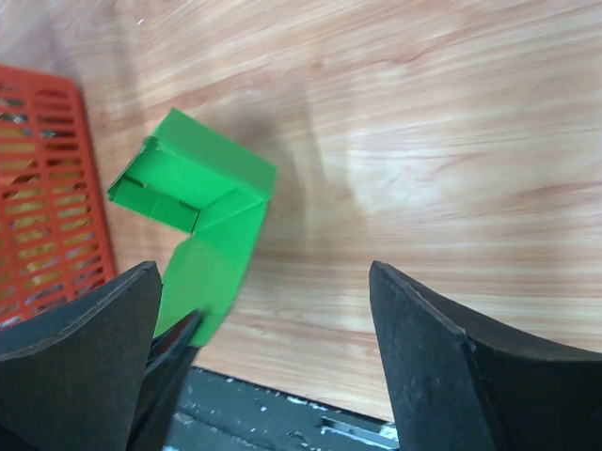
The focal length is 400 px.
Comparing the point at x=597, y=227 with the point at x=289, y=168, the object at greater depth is the point at x=289, y=168.
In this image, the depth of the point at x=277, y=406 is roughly 365 millimetres.
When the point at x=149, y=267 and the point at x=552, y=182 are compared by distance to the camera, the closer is the point at x=149, y=267.
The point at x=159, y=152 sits 283 millimetres from the camera.
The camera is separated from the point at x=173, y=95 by 356 millimetres.
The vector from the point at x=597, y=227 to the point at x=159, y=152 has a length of 264 millimetres.
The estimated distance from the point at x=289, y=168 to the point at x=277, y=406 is 216 millimetres.
